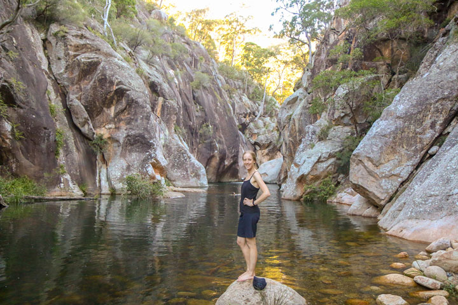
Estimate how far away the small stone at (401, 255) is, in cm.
694.1
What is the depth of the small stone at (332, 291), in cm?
499.6
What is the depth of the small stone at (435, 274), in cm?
533.6
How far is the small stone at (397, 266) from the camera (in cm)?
621.3
